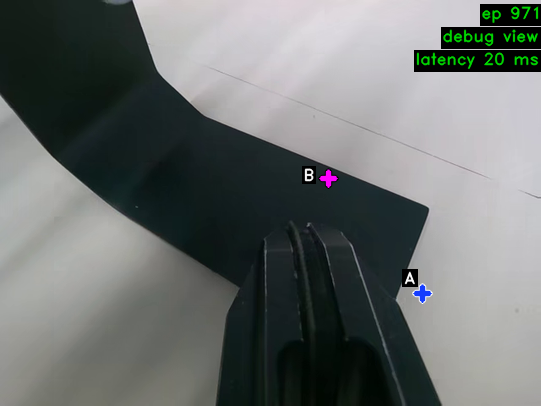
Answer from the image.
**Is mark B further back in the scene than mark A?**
yep

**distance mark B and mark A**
0.049 meters

